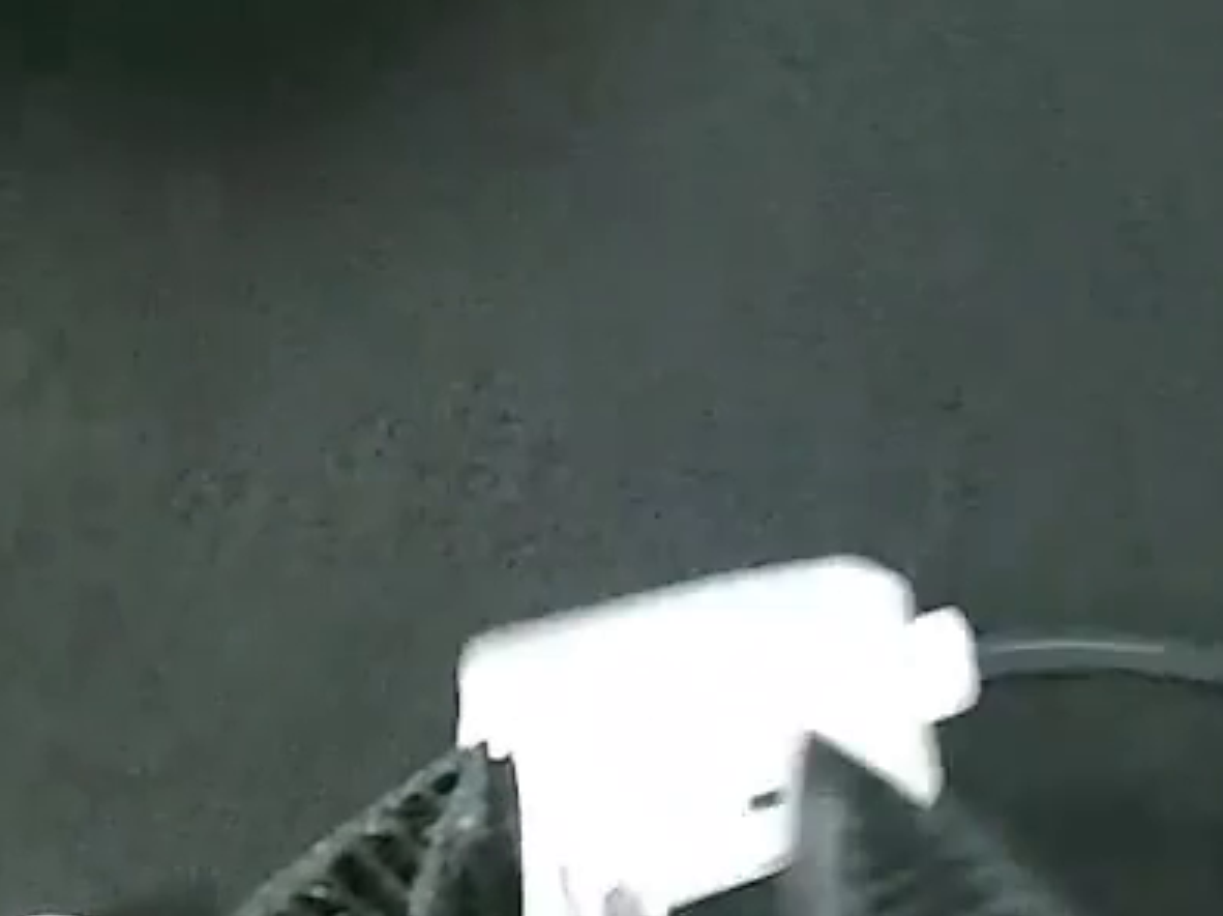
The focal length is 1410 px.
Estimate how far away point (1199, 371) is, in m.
0.219
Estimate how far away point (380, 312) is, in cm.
21.1
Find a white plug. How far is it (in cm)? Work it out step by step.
Location: (696, 690)
Opposite edges: (519, 803), (974, 659)
Apparent span = sqrt((974 - 519)**2 + (803 - 659)**2) = 477 px
Real span ~ 4.7 cm
Distance from the camera = focal length * real span / apparent span = 1410 * 4.7 / 477 = 13.9 cm
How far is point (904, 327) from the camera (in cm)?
21.7
